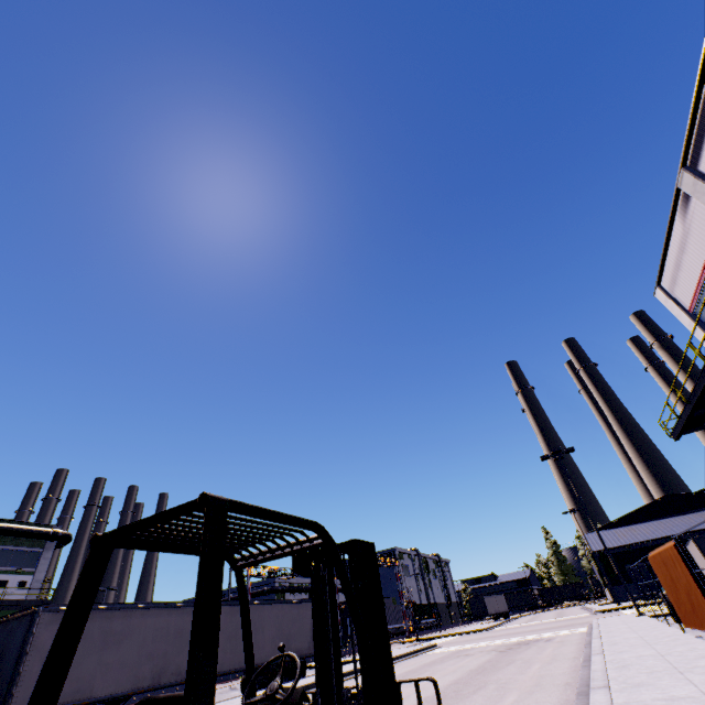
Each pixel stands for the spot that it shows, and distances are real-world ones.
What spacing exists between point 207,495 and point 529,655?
19.2m

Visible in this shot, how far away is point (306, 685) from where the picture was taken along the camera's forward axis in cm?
1504

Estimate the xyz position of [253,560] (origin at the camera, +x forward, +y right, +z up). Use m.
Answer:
(2.48, -0.69, -1.46)

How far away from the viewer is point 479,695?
9016 mm

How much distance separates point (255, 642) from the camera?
18156 mm

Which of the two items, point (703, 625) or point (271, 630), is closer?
point (703, 625)

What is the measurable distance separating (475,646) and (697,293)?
81.5ft

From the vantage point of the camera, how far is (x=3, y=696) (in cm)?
1066

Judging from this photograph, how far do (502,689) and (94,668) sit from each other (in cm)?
1372

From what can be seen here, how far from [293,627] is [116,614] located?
35.3 feet

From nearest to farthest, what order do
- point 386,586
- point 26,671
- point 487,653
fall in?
point 26,671
point 487,653
point 386,586

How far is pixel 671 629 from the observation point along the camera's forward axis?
12.6 meters

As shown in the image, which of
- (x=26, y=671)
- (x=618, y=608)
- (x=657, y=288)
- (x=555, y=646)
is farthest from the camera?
(x=618, y=608)

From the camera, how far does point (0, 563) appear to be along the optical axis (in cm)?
3384

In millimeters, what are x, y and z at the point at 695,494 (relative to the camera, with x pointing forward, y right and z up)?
(46188, 44961, -18547)

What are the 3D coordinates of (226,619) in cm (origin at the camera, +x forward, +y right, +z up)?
(1738, -622, -1317)

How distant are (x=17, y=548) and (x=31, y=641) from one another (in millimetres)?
34563

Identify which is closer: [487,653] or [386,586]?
[487,653]

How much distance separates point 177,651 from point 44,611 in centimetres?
575

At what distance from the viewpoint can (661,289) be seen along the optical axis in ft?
67.5

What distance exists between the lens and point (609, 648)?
35.6 feet

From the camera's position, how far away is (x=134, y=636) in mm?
13922
